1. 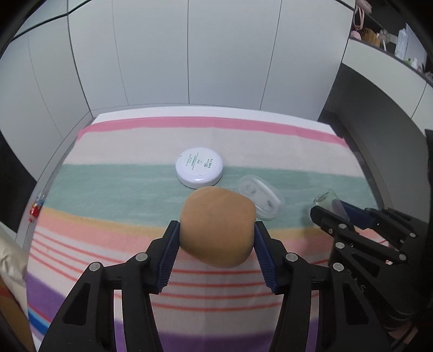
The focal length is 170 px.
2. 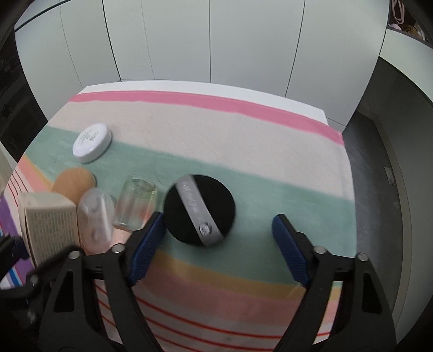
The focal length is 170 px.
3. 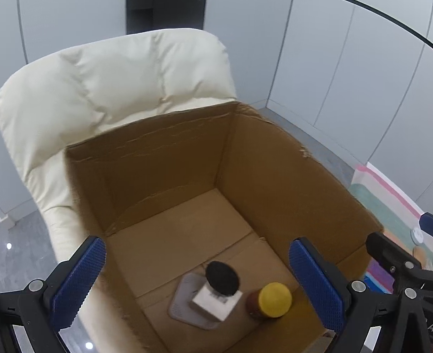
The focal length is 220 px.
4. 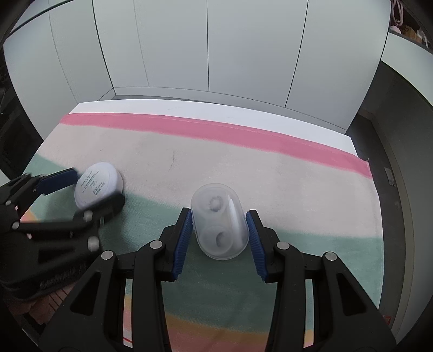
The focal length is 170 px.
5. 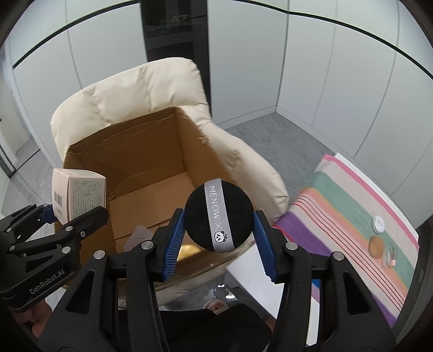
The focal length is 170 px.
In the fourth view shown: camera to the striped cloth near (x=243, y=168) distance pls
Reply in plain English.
157 millimetres or so.
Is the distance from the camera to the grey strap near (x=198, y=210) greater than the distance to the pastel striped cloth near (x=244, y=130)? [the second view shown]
No
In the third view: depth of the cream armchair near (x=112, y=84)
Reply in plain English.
356 millimetres from the camera.
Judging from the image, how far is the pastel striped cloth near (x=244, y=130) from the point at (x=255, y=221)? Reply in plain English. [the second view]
Around 101 millimetres.
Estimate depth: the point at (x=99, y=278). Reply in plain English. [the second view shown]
Roughly 56 millimetres from the viewpoint.
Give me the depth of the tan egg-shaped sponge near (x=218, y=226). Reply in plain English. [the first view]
Depth: 113 millimetres.
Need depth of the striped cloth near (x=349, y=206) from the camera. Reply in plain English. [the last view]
Close to 356 millimetres.
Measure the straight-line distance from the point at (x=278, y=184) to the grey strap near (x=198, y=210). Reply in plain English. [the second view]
Somewhere around 76 millimetres.
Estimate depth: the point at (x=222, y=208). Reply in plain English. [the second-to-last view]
The point at (x=222, y=208) sits about 126 millimetres away.
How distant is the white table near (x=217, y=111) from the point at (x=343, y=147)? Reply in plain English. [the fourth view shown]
Just about 181 millimetres.
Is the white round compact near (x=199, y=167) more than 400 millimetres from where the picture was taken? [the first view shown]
No
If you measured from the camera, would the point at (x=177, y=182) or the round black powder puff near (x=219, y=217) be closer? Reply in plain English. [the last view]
Closer: the round black powder puff near (x=219, y=217)
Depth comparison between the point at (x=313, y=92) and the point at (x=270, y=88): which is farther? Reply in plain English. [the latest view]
I'd go with the point at (x=270, y=88).
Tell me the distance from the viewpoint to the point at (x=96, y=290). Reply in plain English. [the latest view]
I'd estimate 41 millimetres.
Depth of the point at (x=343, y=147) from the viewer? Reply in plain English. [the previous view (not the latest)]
About 179 millimetres from the camera.
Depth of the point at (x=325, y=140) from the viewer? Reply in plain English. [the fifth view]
That's 1194 millimetres.
